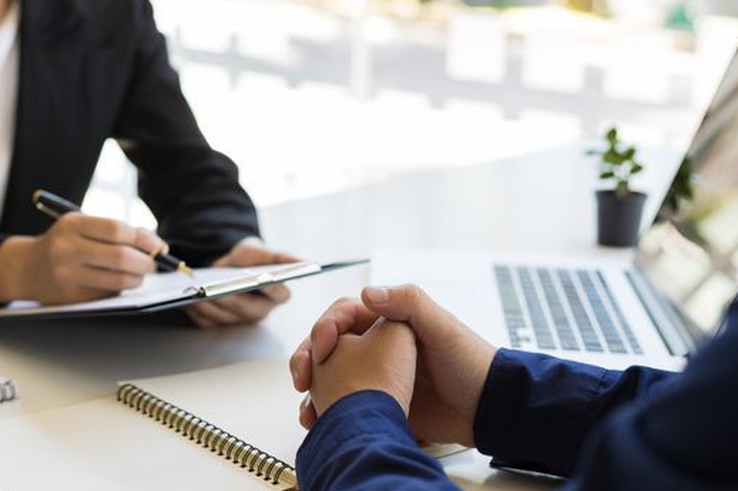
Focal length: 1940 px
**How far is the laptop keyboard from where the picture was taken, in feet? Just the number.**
4.8

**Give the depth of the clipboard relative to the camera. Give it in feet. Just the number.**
4.3

